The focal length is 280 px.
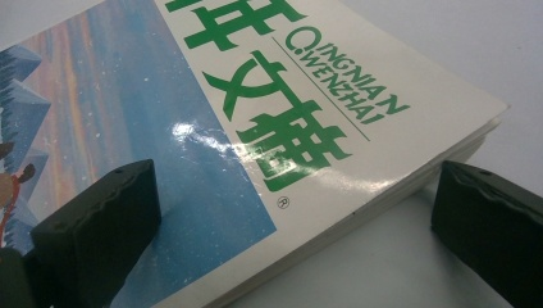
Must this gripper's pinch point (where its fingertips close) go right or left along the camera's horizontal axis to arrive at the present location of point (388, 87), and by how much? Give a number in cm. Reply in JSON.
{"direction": "right", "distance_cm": 3.1}

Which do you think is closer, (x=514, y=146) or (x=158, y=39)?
(x=514, y=146)

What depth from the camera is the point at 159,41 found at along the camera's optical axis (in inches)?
5.25

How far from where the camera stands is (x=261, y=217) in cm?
8.1

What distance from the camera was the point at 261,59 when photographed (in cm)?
11.1

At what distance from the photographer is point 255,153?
91 millimetres

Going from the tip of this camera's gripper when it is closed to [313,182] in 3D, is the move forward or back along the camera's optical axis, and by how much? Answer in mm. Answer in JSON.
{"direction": "back", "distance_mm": 30}

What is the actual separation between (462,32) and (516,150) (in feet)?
0.202

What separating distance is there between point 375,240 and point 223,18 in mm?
118

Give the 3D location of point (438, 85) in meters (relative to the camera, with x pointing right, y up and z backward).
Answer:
(0.055, 0.022, -0.091)

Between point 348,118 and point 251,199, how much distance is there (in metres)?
0.041

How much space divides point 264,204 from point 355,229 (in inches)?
1.45

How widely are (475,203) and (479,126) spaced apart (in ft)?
0.088

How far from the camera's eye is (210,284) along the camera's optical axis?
76mm

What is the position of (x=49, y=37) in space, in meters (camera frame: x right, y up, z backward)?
(-0.127, 0.066, -0.158)

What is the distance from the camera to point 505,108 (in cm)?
8.3

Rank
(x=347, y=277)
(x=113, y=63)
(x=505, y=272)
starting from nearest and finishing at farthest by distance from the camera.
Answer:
(x=505, y=272)
(x=347, y=277)
(x=113, y=63)

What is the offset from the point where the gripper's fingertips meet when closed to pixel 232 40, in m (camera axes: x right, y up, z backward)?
(-0.026, 0.056, -0.010)

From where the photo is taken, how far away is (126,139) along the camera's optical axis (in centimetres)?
10.4

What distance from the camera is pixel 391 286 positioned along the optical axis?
0.089 meters

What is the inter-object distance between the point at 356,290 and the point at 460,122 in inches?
2.42

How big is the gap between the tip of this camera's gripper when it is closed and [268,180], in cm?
2.8

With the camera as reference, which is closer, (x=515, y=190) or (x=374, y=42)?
(x=515, y=190)

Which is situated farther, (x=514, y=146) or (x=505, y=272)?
(x=514, y=146)

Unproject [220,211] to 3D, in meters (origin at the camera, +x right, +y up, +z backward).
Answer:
(-0.015, -0.017, -0.084)

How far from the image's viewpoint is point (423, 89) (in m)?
0.091

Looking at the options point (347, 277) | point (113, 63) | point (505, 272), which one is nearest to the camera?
point (505, 272)
